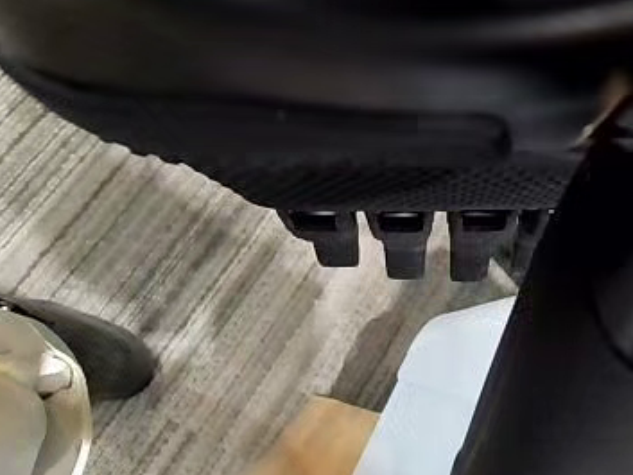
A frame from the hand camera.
Input: What is the distance between the camera and the point at (508, 203)? Answer in a sentence.
Output: The point at (508, 203) appears at a camera distance of 3 inches.
Input: Let me know the depth of the point at (528, 246). Answer in a sentence.
Output: The distance between the lens and the point at (528, 246) is 5 inches.
Input: What depth does the camera see the point at (592, 436) at? Answer in a sentence.
Output: In this image, the depth of the point at (592, 436) is roughly 2 inches.
Input: Is the point at (357, 466) nearer the camera than the point at (34, 266) is? (yes/no)
Output: Yes
Input: Please give distance of the point at (34, 266) from the point at (508, 203). Answer in a sentence.
Output: The straight-line distance between the point at (34, 266) and the point at (508, 203) is 23 inches.
Input: Need depth of the point at (354, 321) from the camera. Answer in a sentence.
Output: The range from the camera to the point at (354, 321) is 25 inches.
Input: What's the camera's distance to the point at (8, 192)? Answer in a sentence.
Output: From where the picture was taken, the point at (8, 192) is about 23 inches away.
